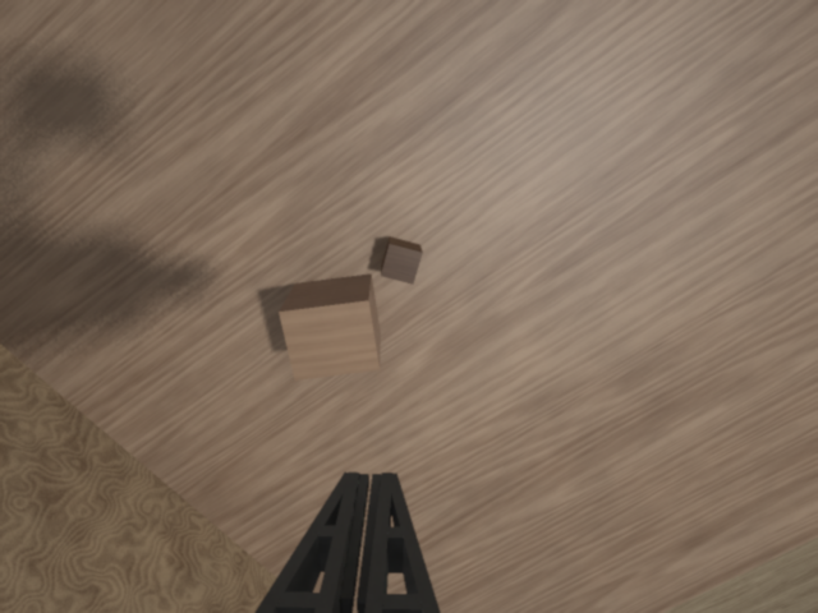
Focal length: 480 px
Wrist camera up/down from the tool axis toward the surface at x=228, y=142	up
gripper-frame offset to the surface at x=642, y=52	right 16 cm / up 13 cm / forward 25 cm
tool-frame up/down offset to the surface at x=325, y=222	up 2 cm
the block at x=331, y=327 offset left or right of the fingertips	left 4 cm
